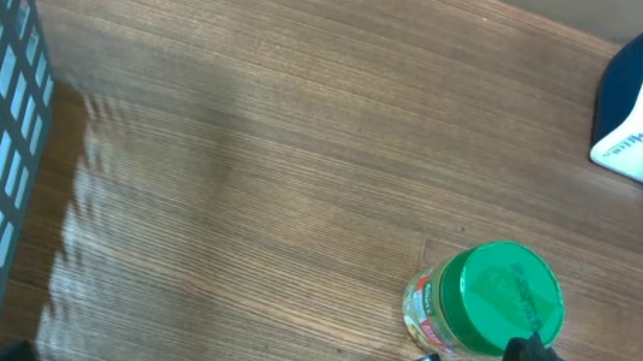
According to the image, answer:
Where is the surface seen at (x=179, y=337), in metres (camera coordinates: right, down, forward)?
(-0.097, 0.107, 0.298)

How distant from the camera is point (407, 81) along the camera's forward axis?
1.418 feet

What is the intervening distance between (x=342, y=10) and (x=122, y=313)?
332 mm

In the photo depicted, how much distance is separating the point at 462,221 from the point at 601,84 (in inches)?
8.64

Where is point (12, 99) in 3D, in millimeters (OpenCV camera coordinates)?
(-166, -44, 231)

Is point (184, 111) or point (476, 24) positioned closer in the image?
point (184, 111)

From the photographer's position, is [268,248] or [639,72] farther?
[639,72]

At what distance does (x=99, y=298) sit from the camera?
0.295m

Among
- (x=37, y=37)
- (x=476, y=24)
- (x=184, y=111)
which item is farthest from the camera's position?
(x=476, y=24)

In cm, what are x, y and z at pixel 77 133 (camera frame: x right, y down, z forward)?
(-18.8, -3.6, 33.5)

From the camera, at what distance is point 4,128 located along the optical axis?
22.7cm

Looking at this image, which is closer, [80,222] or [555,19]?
[80,222]

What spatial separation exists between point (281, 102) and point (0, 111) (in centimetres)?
21.7

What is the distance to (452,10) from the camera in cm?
48.3

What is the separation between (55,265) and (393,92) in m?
0.308

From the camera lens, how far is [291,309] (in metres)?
0.325

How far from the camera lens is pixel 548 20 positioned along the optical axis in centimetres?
51.0

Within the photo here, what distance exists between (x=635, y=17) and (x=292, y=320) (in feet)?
1.501

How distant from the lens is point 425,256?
14.47 inches

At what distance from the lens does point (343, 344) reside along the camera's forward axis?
325mm

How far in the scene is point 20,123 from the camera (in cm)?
24.7

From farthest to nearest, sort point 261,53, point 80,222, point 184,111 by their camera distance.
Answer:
point 261,53 → point 184,111 → point 80,222

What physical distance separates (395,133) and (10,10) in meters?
0.293
